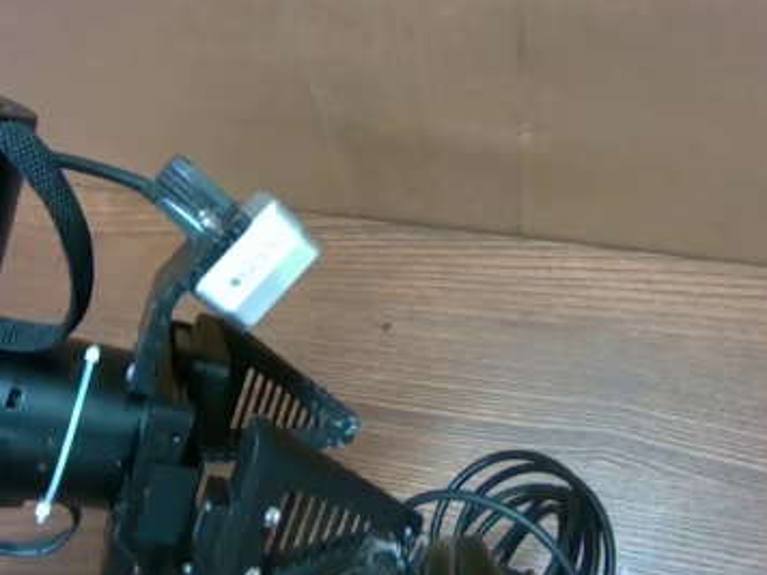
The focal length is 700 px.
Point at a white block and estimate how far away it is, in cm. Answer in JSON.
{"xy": [253, 255], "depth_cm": 23.2}
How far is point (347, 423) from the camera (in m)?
0.332
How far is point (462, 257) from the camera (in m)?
0.571
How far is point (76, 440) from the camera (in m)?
0.219
